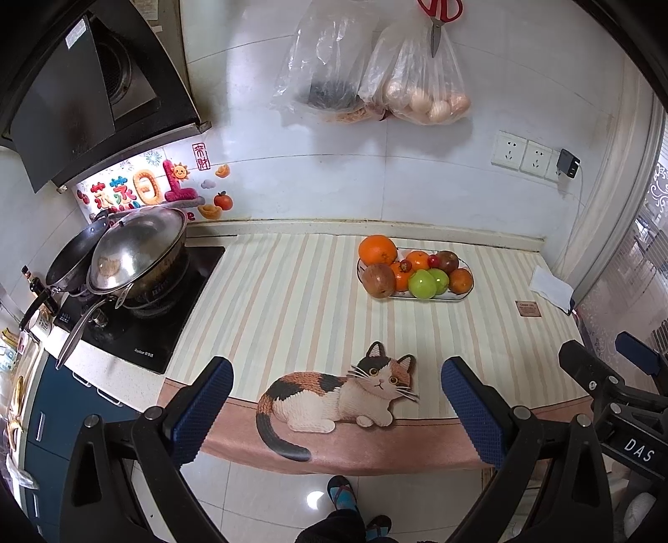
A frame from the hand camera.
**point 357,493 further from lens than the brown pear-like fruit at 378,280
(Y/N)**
Y

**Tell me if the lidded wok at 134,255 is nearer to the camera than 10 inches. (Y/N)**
N

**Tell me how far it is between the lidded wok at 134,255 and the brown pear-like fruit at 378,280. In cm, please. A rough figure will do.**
It comes to 52 centimetres.

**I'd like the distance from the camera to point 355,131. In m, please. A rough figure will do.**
Its depth is about 0.49 metres.

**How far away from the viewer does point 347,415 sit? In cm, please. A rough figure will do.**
The camera is 38 centimetres from point 347,415.

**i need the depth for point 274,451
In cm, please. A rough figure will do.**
Point 274,451 sits about 34 centimetres away.

